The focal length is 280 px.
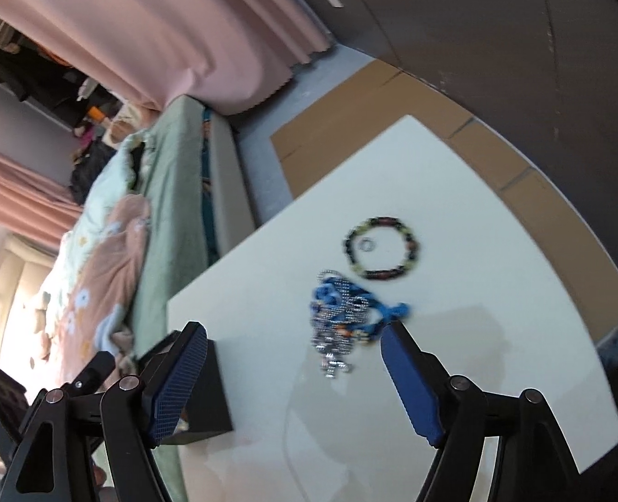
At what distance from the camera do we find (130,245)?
58.0 centimetres

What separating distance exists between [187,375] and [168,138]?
1.01 metres

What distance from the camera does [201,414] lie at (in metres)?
0.22

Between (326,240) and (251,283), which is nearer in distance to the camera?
(326,240)

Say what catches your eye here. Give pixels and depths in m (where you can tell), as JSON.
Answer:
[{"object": "table", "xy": [494, 350], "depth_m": 0.149}, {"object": "dark bead bracelet", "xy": [382, 249]}]

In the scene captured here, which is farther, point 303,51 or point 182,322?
point 303,51

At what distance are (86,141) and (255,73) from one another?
5.589 ft

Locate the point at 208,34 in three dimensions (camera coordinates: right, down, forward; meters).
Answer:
(-0.466, -1.055, 1.007)

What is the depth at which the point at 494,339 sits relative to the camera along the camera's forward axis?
0.500ft

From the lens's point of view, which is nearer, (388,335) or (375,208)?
(388,335)

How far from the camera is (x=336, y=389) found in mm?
208

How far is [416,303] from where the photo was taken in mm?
199

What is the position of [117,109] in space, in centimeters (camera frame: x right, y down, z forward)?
(-137.9, -104.2, 152.2)

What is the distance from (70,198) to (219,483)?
208.3 cm

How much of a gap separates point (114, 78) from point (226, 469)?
1.62 metres

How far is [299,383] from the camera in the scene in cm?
22.9

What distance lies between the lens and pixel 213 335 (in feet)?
1.03

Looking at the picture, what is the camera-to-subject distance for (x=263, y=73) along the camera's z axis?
47.85 inches
